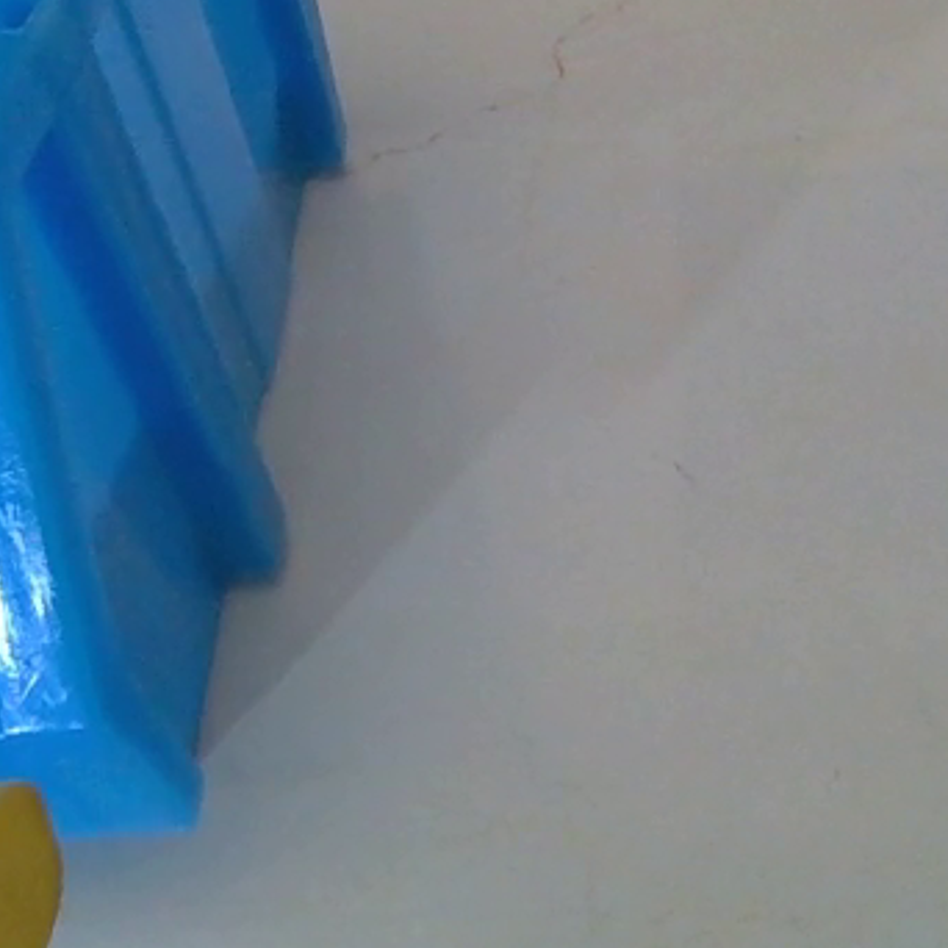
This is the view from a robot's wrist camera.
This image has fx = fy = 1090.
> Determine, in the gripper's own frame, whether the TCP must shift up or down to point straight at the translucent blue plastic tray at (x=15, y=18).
up
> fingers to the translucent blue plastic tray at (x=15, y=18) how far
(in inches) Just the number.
4.6
